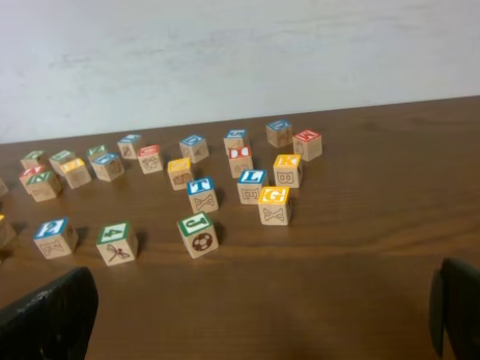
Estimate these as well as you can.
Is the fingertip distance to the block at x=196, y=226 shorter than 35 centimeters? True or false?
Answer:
true
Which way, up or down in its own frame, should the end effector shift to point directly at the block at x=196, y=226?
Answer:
down
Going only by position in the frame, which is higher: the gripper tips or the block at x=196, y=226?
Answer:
the block at x=196, y=226
